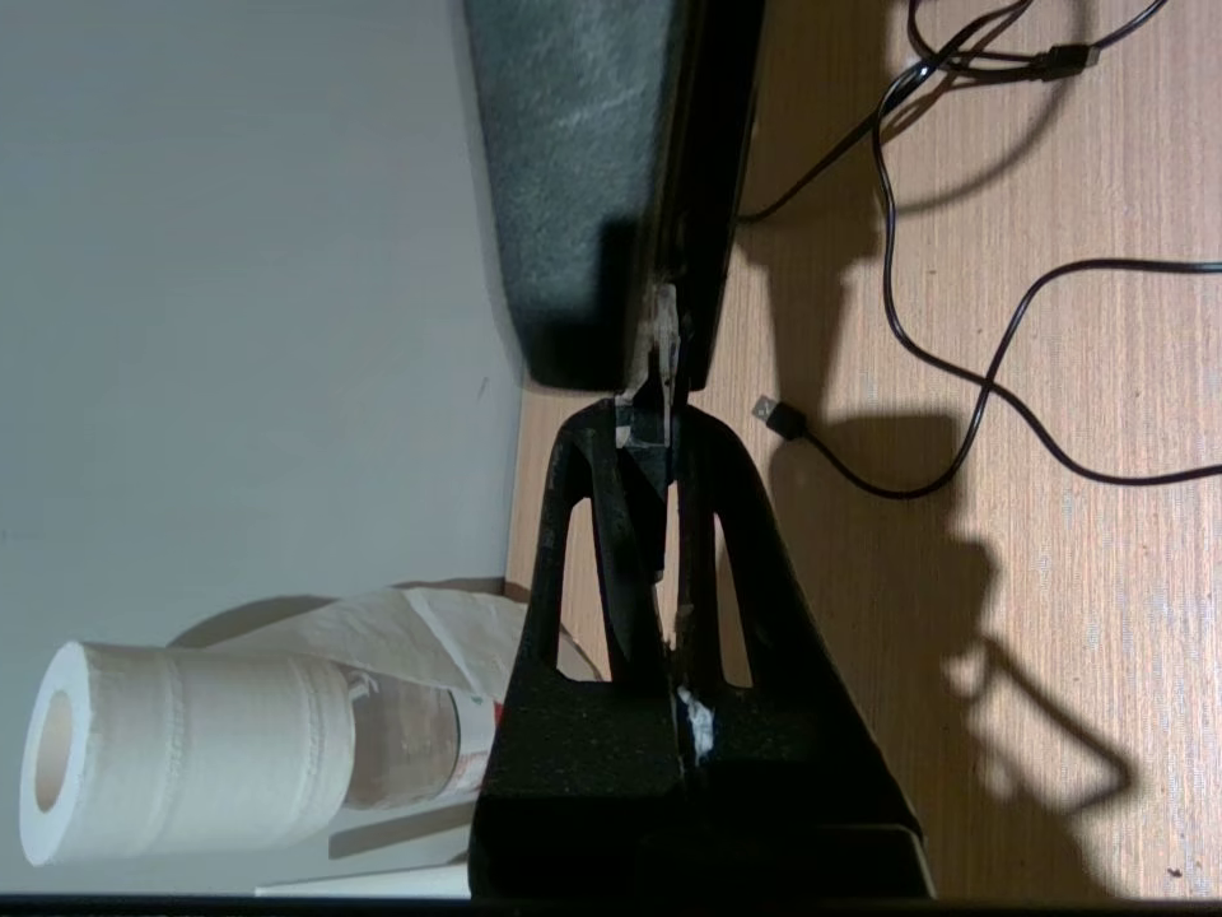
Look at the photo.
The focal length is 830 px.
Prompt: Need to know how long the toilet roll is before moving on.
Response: Somewhere around 12.4 cm.

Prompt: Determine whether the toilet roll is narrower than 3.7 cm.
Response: no

